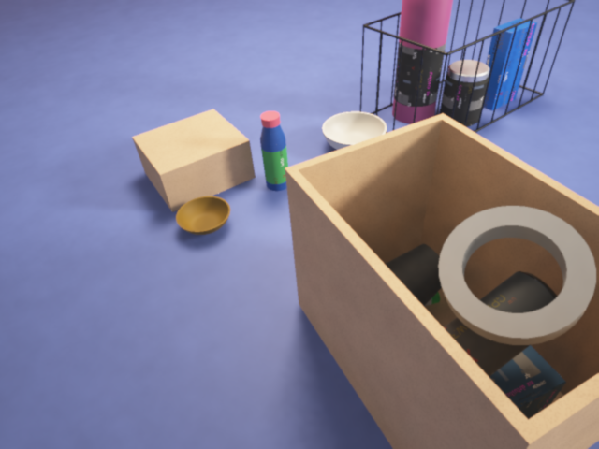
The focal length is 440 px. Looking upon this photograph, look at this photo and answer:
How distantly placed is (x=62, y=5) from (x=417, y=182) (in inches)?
71.92

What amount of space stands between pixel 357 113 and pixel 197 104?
0.40 metres

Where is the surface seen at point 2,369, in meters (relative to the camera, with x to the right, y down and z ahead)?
(-0.365, 0.179, 0.538)

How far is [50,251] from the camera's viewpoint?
27.19 inches

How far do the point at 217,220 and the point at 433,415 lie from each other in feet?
1.56

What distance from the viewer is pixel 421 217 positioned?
1.910ft

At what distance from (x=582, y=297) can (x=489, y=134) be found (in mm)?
607

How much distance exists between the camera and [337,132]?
0.88 m

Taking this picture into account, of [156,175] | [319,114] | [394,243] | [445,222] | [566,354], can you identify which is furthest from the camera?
[319,114]

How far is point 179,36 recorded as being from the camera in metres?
1.39

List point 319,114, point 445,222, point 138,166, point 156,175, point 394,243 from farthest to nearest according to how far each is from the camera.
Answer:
point 319,114 → point 138,166 → point 156,175 → point 394,243 → point 445,222

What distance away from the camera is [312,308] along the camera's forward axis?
53.1 cm

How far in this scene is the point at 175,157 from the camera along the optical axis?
0.72 m

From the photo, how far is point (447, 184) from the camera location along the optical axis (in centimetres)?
51.9

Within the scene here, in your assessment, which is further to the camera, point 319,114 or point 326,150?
point 319,114

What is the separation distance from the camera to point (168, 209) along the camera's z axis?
75.0 centimetres

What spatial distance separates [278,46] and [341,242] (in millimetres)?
1054

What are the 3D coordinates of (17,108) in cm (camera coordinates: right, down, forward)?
(-69.5, -28.7, 107.9)

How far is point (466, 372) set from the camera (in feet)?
0.87

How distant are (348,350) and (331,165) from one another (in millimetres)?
194

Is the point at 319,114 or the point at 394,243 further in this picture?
the point at 319,114

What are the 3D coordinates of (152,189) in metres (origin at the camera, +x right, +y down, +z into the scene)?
(-0.268, -0.064, 0.795)
